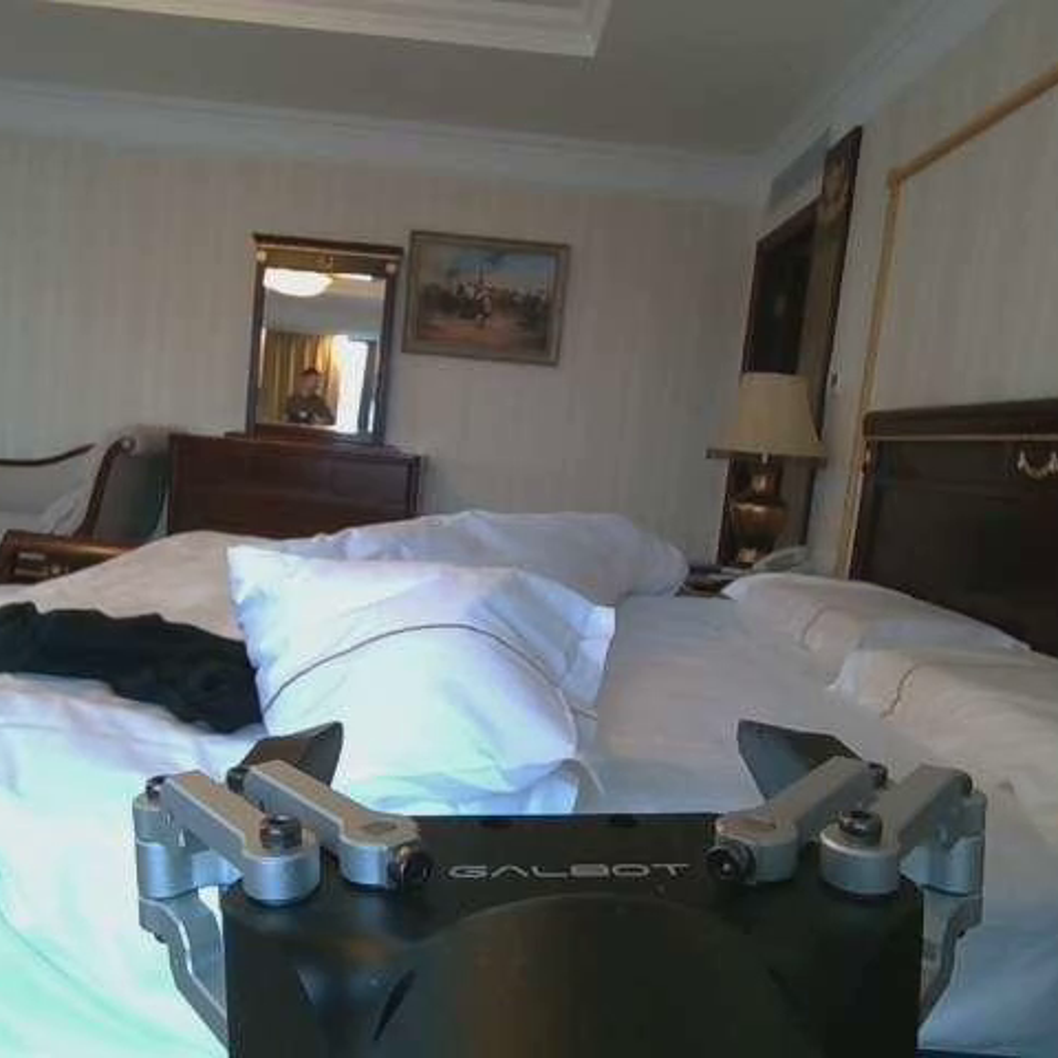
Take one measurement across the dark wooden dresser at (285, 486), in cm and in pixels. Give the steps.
Real span ≈ 107.3 cm
Opposite edges: (173, 484), (418, 490)
Span in the image = √((418 - 173)² + (490 - 484)²) = 245 px
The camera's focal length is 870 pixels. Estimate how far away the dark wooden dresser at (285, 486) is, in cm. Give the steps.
Depth = focal length × real span / span in the image = 870 × 107.3 / 245 = 381.0 cm
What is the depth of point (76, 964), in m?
0.815
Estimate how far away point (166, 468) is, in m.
3.855
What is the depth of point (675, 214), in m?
4.109
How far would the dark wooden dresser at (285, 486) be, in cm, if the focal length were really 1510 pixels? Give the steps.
Depth = focal length × real span / span in the image = 1510 × 107.3 / 245 = 661.3 cm
